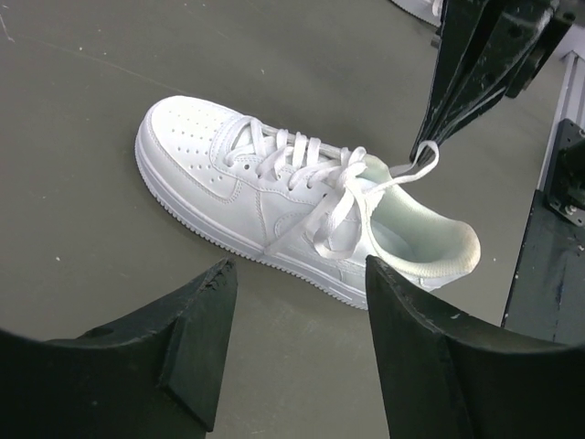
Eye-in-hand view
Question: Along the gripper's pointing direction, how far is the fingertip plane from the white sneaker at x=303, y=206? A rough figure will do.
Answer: About 9 centimeters.

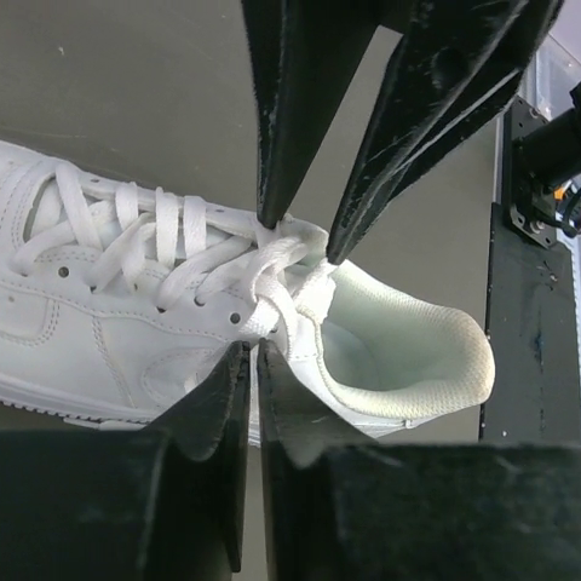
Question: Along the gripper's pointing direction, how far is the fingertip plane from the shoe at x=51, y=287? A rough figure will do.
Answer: About 3 centimeters.

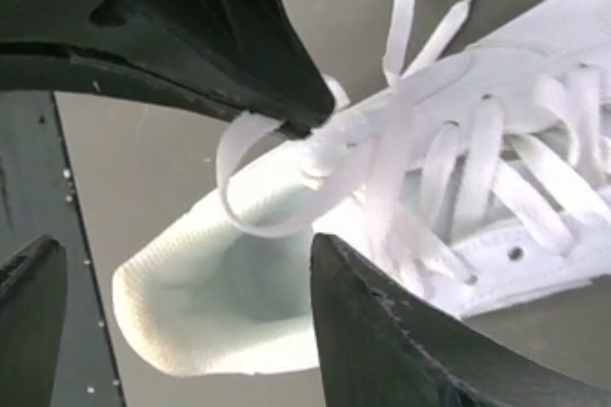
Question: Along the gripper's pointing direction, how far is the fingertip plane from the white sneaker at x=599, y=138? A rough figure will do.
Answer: About 4 centimeters.

